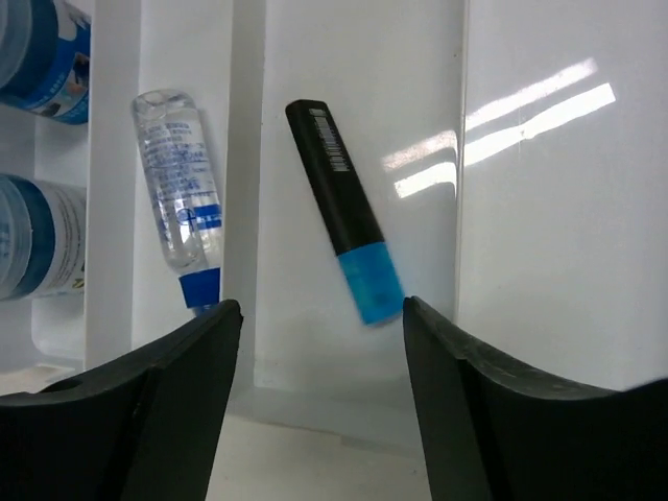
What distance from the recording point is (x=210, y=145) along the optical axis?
21.9cm

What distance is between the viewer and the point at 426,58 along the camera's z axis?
0.19 metres

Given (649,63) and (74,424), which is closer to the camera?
(74,424)

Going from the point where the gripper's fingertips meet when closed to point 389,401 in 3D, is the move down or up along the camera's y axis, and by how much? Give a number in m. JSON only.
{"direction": "down", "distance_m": 0.051}

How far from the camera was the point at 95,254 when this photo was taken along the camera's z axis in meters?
0.21

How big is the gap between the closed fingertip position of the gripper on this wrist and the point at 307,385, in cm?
7.5

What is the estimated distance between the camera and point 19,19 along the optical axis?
0.601 feet

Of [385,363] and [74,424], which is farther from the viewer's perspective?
[385,363]

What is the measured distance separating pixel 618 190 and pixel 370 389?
0.14 m

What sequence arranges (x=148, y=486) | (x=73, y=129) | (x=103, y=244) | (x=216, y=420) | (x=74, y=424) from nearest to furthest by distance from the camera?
(x=74, y=424) < (x=148, y=486) < (x=216, y=420) < (x=103, y=244) < (x=73, y=129)

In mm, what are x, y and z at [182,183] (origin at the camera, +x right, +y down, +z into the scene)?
(-76, -35, 204)

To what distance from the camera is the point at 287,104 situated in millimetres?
207

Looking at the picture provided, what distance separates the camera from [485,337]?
0.18 meters

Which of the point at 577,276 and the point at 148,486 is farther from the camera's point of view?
the point at 577,276

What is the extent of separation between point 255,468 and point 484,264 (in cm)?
15.8

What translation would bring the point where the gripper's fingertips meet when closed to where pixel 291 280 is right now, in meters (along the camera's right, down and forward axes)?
(-0.017, -0.006, 0.059)

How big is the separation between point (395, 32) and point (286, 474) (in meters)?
0.23

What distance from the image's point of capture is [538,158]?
0.578ft

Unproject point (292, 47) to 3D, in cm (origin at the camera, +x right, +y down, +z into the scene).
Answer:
(-2.2, -10.4, 20.6)

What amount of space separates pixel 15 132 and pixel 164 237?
135 millimetres

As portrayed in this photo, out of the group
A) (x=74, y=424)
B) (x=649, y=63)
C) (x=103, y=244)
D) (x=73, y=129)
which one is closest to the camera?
(x=74, y=424)

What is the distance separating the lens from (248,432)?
8.61 inches

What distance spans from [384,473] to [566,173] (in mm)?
160

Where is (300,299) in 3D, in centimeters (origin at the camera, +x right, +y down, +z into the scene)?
(-1.8, 2.3, 20.7)

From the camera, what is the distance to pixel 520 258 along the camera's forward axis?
178 millimetres

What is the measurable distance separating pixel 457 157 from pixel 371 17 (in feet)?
0.26

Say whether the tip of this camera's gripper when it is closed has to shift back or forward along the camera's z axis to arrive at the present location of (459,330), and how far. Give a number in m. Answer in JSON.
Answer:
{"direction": "back", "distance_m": 0.040}
